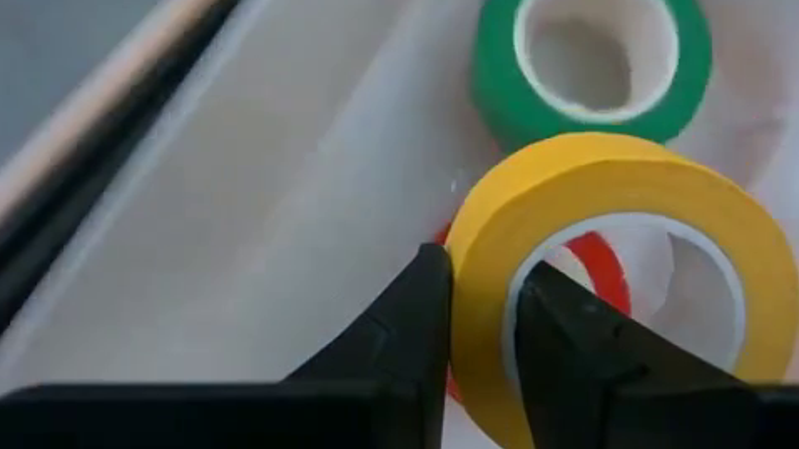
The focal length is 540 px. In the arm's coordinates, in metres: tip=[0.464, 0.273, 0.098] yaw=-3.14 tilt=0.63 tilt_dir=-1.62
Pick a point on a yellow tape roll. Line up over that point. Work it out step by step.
Yellow tape roll: pixel (579, 177)
Going straight down, the gripper lands at: (479, 271)
Error right in the picture ≈ 0.014 m
Error up in the picture ≈ 0.013 m
Picture right, in the arm's axes = (cos(yaw), sin(yaw)) = (cos(-3.14), sin(-3.14)) = (-1.000, -0.002)
Picture up, in the arm's axes = (-sin(yaw), cos(yaw)) = (0.002, -1.000)
Move = error right × picture right + error up × picture up = 0.014 × (-1.000, -0.002) + 0.013 × (0.002, -1.000) = (-0.014, -0.013) m
Target = tip + move = (0.464, 0.273) + (-0.014, -0.013) = (0.450, 0.260) m
Distance to move = √((-0.014)² + (-0.013)²) = 0.019 m
Lined up already (within 0.02 m)? 0.019 < 0.02, so yes
